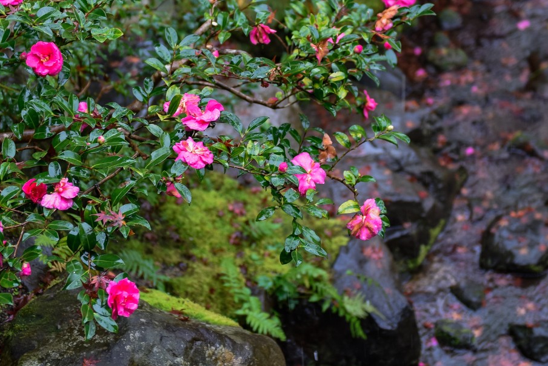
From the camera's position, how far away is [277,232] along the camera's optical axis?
4.56 m

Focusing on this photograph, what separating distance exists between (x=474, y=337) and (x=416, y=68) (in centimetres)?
263

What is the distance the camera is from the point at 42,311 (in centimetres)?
329

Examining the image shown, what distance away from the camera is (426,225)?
207 inches

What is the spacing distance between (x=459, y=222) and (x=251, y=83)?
2.90 metres

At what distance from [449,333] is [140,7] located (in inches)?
107

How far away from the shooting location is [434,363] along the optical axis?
15.1ft

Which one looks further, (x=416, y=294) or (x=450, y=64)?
(x=450, y=64)

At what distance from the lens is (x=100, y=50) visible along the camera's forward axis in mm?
3968

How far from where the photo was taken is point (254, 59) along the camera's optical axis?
9.76ft

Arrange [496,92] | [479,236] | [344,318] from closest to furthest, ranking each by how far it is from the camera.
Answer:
[344,318] < [479,236] < [496,92]

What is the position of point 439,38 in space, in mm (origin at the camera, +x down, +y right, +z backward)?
(-1290, 1480, -6719)

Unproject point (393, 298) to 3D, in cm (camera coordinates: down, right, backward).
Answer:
(68, 70, -447)

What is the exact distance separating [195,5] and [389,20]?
5.25ft

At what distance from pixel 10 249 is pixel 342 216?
2.73 m

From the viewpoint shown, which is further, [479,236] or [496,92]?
[496,92]

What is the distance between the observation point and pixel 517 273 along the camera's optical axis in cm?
512

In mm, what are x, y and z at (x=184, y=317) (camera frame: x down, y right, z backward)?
(603, -404, -3421)

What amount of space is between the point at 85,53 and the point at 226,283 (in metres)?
1.45

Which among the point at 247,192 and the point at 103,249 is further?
the point at 247,192

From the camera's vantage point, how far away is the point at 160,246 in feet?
14.0

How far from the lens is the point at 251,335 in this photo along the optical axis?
3555 millimetres

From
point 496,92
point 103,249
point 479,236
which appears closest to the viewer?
point 103,249
